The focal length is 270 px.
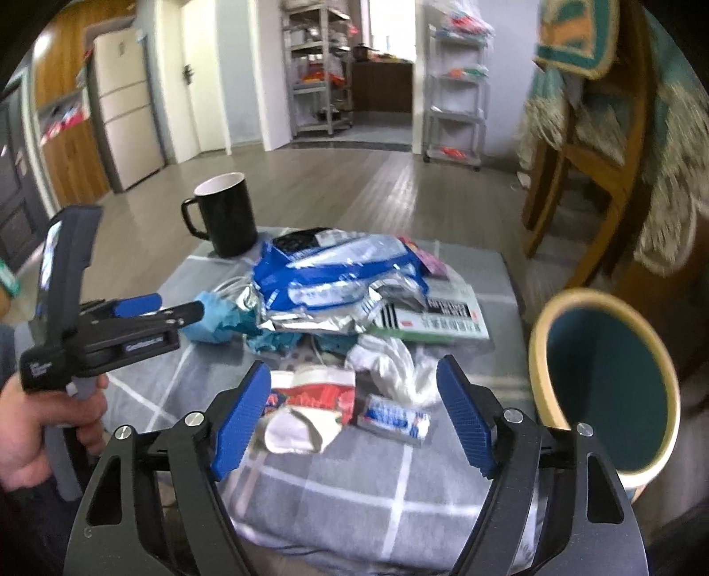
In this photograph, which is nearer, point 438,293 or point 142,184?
point 438,293

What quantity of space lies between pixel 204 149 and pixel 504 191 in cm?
281.3

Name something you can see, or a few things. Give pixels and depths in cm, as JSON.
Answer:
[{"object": "small blue packet", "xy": [395, 421], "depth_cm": 20.1}]

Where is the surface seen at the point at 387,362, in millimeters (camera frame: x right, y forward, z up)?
(27, 227, -60)

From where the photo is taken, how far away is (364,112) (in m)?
2.880

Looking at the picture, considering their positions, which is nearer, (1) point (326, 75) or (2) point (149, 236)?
(2) point (149, 236)

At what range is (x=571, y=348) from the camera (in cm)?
30.5

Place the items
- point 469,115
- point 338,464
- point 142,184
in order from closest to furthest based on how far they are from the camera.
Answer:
1. point 338,464
2. point 469,115
3. point 142,184

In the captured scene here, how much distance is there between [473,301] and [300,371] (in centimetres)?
18.8

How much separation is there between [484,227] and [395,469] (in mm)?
904

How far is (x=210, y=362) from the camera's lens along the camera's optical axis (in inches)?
10.05

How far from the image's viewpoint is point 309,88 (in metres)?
1.787

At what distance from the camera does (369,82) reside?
2646mm

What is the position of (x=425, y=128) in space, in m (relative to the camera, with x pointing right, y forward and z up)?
(0.423, 1.408, 0.997)

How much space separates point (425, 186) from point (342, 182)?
0.380 metres

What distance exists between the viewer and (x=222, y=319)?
26.2 centimetres

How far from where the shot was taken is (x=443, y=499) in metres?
0.156

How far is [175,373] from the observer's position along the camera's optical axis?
0.793 feet
